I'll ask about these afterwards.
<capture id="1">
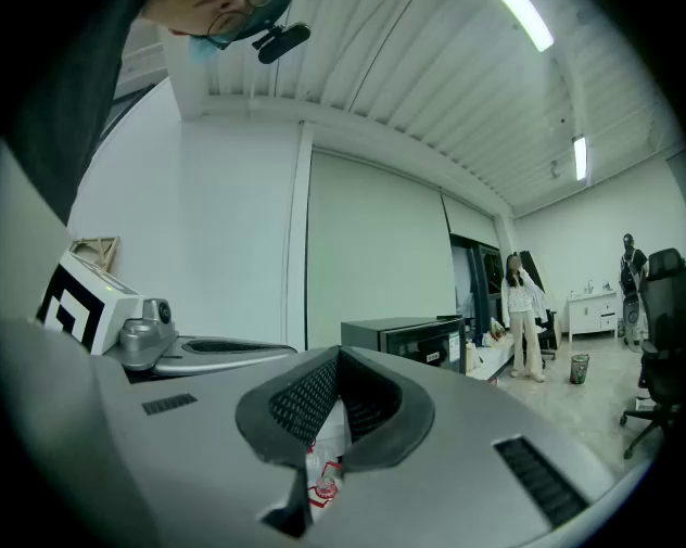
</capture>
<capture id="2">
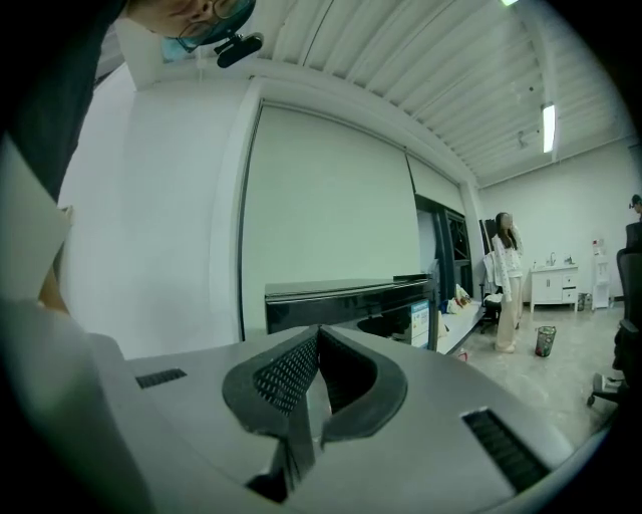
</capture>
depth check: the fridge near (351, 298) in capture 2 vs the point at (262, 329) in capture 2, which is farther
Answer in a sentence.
Looking at the fridge near (351, 298) in capture 2 and the point at (262, 329) in capture 2, the one further back is the point at (262, 329) in capture 2.
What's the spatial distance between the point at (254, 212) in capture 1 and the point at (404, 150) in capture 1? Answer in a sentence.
The estimated distance from the point at (404, 150) in capture 1 to the point at (254, 212) in capture 1 is 1.73 metres.
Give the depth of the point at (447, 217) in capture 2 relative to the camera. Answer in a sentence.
The point at (447, 217) in capture 2 appears at a camera distance of 2.02 metres.
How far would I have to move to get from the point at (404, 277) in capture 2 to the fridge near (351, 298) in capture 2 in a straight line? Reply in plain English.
Straight-line distance, the point at (404, 277) in capture 2 to the fridge near (351, 298) in capture 2: 0.22 metres.
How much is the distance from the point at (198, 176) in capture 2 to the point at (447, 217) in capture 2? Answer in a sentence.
The real-world distance between the point at (198, 176) in capture 2 and the point at (447, 217) in capture 2 is approximately 3.08 metres.
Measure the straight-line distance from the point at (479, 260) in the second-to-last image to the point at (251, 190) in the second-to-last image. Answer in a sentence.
Taking depth into account, the point at (479, 260) in the second-to-last image and the point at (251, 190) in the second-to-last image are 3.15 metres apart.
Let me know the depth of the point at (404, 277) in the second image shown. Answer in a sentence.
The point at (404, 277) in the second image shown lies at roughly 0.38 metres from the camera.
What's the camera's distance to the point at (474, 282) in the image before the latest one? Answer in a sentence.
The scene depth at the point at (474, 282) in the image before the latest one is 2.27 metres.
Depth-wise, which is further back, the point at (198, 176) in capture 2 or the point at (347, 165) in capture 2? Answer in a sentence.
Measured from the camera, the farther of the point at (198, 176) in capture 2 and the point at (347, 165) in capture 2 is the point at (347, 165) in capture 2.
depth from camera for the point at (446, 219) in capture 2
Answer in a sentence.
The z-distance from the camera to the point at (446, 219) in capture 2 is 1.98 metres.
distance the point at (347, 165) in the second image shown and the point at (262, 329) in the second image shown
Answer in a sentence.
The distance from the point at (347, 165) in the second image shown to the point at (262, 329) in the second image shown is 1.46 metres.
